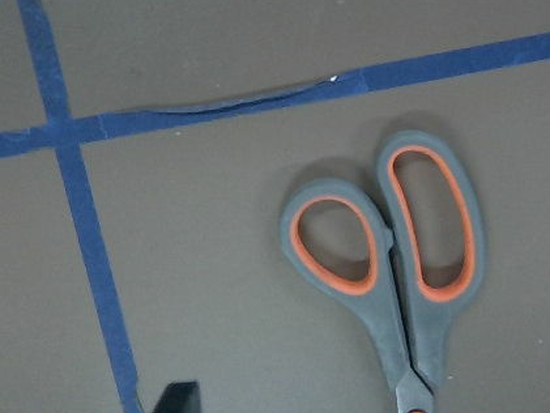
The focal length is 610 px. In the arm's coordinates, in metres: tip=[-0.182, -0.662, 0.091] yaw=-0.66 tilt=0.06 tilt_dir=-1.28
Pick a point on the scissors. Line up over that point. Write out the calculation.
Scissors: at (403, 314)
Going straight down, the gripper lands at: (359, 292)
Gap right in the picture: about 0.017 m
Gap up in the picture: about -0.012 m
Picture right, in the arm's axes = (cos(yaw), sin(yaw)) = (cos(-0.66), sin(-0.66)) = (0.790, -0.613)
Picture up, in the arm's axes = (-sin(yaw), cos(yaw)) = (0.613, 0.790)
Move = gap right * picture right + gap up * picture up = 0.017 * (0.790, -0.613) + (-0.012) * (0.613, 0.790) = (0.006, -0.020) m
Goal = tip + move = (-0.182, -0.662) + (0.006, -0.020) = (-0.176, -0.682) m
Length of the move = sqrt(0.006^2 + (-0.020)^2) = 0.021 m
Lined up before the move (within 0.02 m)? 0.021 >= 0.02, so no
